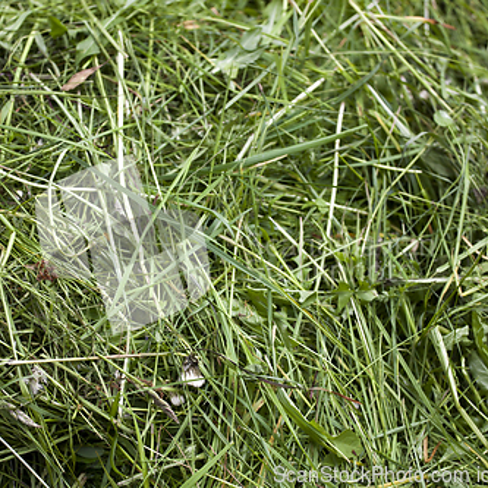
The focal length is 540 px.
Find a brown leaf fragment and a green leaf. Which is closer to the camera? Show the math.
Brown leaf fragment: at (79, 78), depth ≈ 34.2 cm
Green leaf: at (318, 431), depth ≈ 29.7 cm
Depths: 29.7 < 34.2
Answer: green leaf
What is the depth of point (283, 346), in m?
0.31
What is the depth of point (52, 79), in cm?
35.1
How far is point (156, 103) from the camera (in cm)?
35.2
